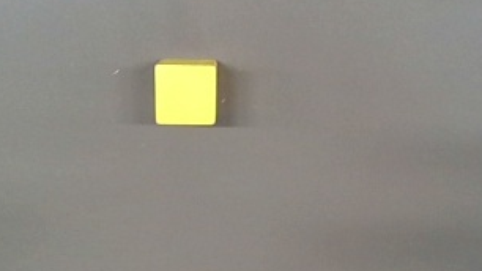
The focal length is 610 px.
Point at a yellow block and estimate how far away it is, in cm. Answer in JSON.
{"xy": [185, 82], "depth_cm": 49.7}
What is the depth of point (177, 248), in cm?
58.9
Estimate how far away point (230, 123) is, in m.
0.56
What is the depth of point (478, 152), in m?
0.56
